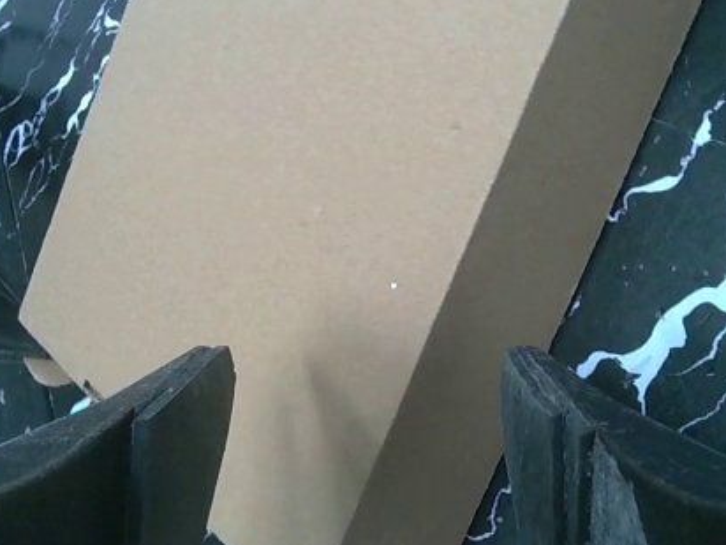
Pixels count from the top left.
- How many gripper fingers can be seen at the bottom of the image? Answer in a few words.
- Two gripper fingers.
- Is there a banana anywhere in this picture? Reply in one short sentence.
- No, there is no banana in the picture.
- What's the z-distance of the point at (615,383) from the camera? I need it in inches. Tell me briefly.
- 7.2 inches, roughly.
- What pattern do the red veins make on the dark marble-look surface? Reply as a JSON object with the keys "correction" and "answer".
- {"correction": "The veins are white, not red.", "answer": "They form irregular, branching streaks."}
